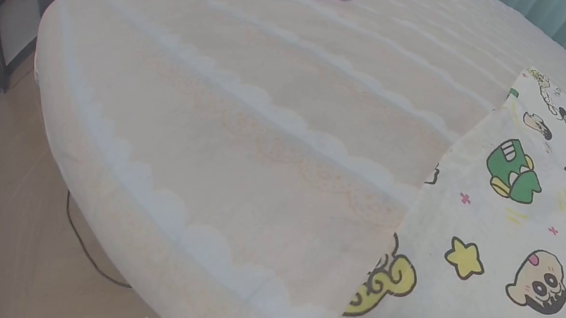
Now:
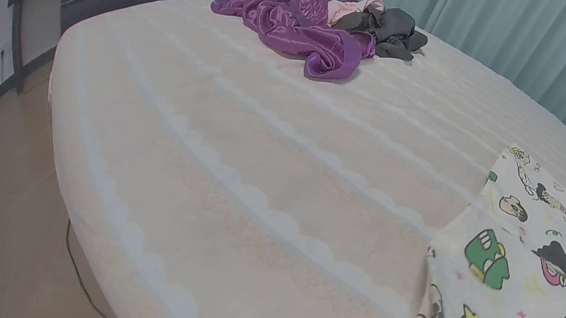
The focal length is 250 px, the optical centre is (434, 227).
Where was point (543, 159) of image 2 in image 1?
[562, 87]
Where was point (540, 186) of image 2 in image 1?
[562, 110]
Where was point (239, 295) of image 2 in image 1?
[236, 193]
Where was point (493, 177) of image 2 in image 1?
[514, 93]
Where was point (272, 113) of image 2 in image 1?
[272, 24]
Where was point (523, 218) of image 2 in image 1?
[547, 136]
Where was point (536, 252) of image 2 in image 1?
[565, 169]
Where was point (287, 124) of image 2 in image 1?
[289, 32]
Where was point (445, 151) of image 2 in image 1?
[462, 65]
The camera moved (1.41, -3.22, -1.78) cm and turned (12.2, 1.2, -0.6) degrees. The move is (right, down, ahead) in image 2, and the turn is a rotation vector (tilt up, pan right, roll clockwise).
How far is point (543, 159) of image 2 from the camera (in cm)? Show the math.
Same point in image 1: (562, 87)
Lens distortion: too large to triangulate
Estimated depth ≈ 48.6 cm
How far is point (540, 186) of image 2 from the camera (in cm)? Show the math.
Same point in image 1: (562, 110)
Lens distortion: too large to triangulate
Estimated depth ≈ 36.4 cm
